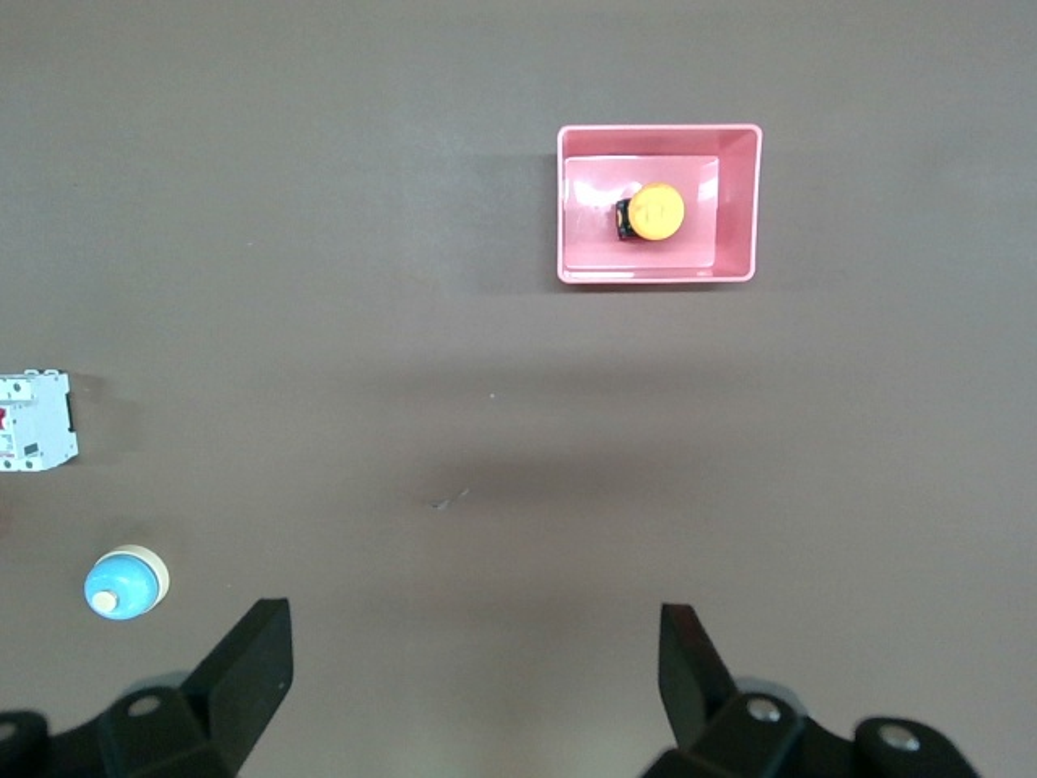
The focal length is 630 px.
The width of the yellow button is 4 centimetres.
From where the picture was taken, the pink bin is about 51 centimetres away.
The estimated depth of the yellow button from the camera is 44 centimetres.
